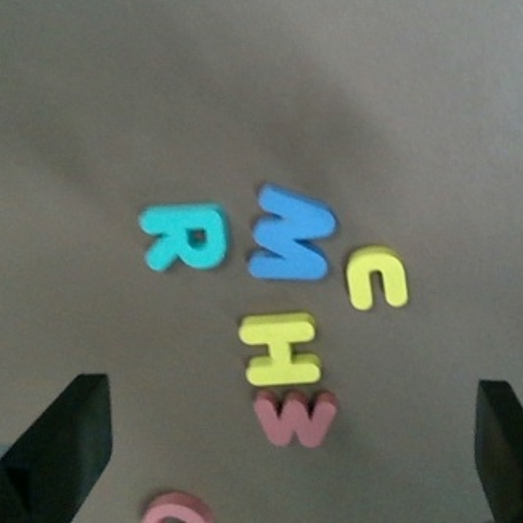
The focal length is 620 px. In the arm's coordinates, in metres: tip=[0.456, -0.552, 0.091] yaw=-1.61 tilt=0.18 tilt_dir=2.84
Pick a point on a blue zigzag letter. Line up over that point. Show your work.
Blue zigzag letter: pixel (305, 217)
Going straight down, the gripper lands at: (319, 269)
Error right in the picture ~ -0.005 m
Error up in the picture ~ 0.023 m
Picture right, in the arm's axes = (cos(yaw), sin(yaw)) = (cos(-1.61), sin(-1.61)) = (-0.039, -0.999)
Picture up, in the arm's axes = (-sin(yaw), cos(yaw)) = (0.999, -0.039)
Move = error right * picture right + error up * picture up = -0.005 * (-0.039, -0.999) + 0.023 * (0.999, -0.039) = (0.023, 0.004) m
Target = tip + move = (0.456, -0.552) + (0.023, 0.004) = (0.479, -0.548) m
Distance to move = sqrt(0.023**2 + 0.004**2) = 0.023 m
Lined up before the move (within 0.02 m)? 0.023 >= 0.02, so no
